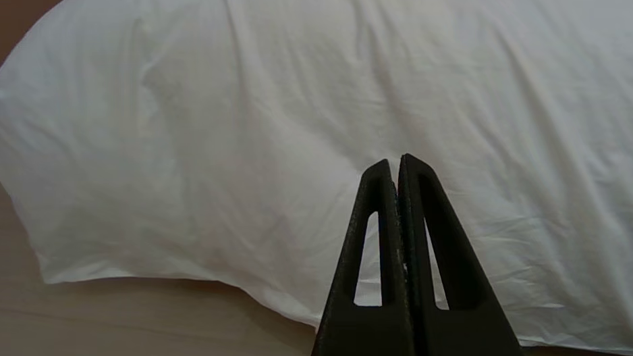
> What's the depth of the point at column 98, row 325 in this frame? Answer in a sentence.
The point at column 98, row 325 sits 859 millimetres from the camera.
> Range to the point at column 241, row 304? Answer in a sentence.
The range from the camera to the point at column 241, row 304 is 867 millimetres.
> The point at column 63, row 218 — depth? Answer in a sentence.
Judging by eye, the point at column 63, row 218 is 688 millimetres from the camera.
